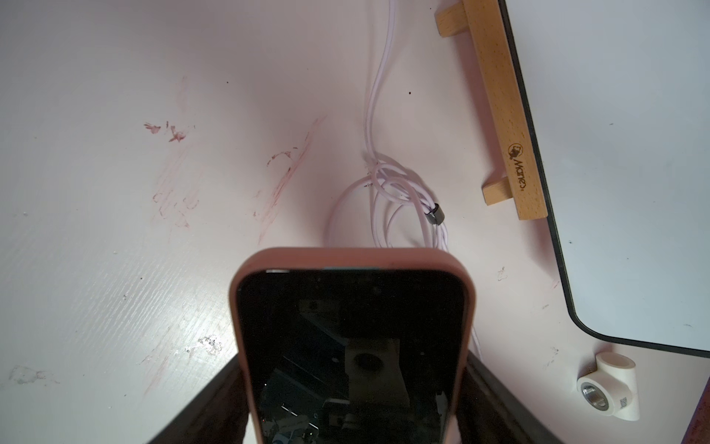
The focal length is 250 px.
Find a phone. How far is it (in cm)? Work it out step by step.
Pixel: (353, 321)
Endpoints: (237, 346), (466, 346)
Apparent size = 466 - 237 = 229 px
True size ≈ 7.2 cm
Depth = focal length · true size / apparent size = 250 · 7.2 / 229 = 7.9 cm
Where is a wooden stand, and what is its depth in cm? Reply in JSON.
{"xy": [477, 16], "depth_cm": 18.8}
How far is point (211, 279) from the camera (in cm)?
19.4
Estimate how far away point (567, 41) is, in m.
0.172
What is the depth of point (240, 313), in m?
0.074
